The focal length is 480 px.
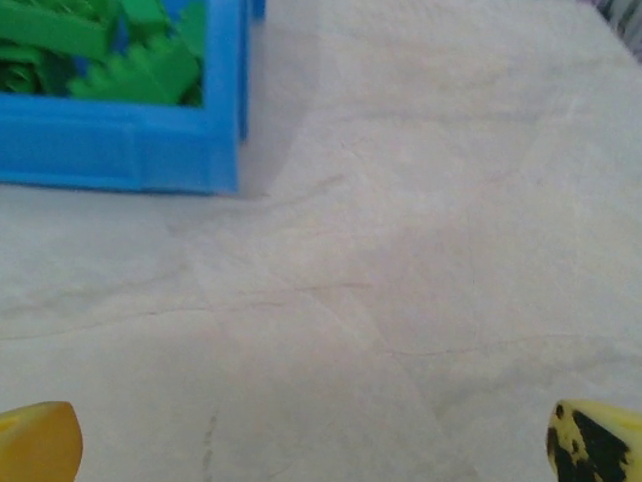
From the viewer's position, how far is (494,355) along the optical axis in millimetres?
196

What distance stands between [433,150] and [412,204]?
4.9cm

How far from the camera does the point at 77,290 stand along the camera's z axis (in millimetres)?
192

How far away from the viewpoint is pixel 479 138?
0.29m

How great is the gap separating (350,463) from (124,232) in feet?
0.45

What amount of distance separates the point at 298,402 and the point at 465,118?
20.9 cm

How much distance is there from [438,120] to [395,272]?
0.12 metres

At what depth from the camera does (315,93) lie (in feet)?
0.98

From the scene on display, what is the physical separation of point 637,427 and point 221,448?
0.13 m

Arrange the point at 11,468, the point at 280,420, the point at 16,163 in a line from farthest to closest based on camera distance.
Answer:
the point at 16,163 → the point at 280,420 → the point at 11,468

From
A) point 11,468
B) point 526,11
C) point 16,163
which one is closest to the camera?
point 11,468

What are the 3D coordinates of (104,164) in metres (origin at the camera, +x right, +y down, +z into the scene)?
(-0.090, -0.031, 0.193)

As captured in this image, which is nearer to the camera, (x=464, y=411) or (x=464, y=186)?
(x=464, y=411)

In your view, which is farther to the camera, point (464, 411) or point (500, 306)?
point (500, 306)

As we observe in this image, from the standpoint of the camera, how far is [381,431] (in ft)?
0.56

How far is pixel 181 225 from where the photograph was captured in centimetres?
22.0

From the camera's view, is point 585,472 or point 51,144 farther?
point 51,144

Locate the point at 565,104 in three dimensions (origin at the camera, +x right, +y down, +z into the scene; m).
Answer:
(0.165, -0.092, 0.323)

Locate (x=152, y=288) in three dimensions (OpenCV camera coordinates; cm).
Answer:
(-7.1, 2.0, 19.7)

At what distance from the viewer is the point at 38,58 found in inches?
9.05

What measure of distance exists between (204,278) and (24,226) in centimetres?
8.7

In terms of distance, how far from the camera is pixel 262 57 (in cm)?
31.9

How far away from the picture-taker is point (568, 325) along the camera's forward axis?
0.688ft
